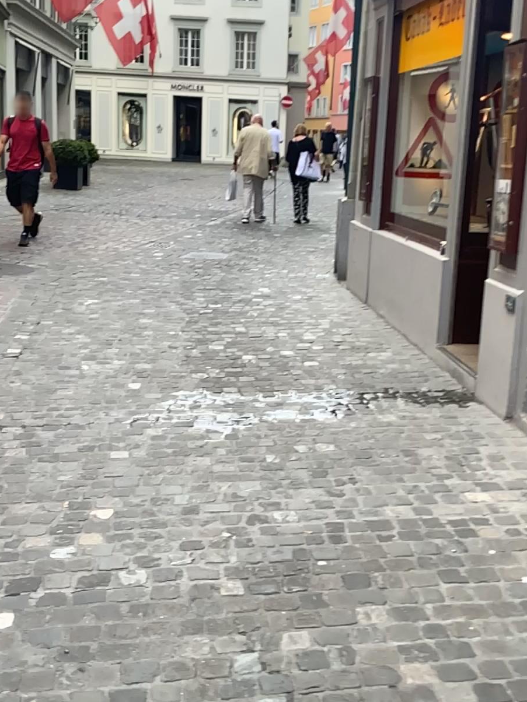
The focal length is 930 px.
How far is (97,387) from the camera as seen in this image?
4994 mm

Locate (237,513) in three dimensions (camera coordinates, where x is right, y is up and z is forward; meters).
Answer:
(-0.10, -0.61, 3.51)

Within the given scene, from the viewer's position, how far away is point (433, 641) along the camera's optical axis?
264 centimetres

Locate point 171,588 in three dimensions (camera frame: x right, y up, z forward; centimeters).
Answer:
(-29, -75, 295)

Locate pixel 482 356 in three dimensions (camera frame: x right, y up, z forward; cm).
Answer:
(114, -3, 479)

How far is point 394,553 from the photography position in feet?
10.4

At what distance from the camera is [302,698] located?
7.84ft

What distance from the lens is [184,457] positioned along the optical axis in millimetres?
4063

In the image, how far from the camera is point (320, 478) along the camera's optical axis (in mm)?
3850

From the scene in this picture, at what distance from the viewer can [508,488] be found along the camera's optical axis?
3.74 m

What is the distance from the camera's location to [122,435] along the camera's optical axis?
4.31 meters

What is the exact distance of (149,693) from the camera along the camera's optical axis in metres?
2.41
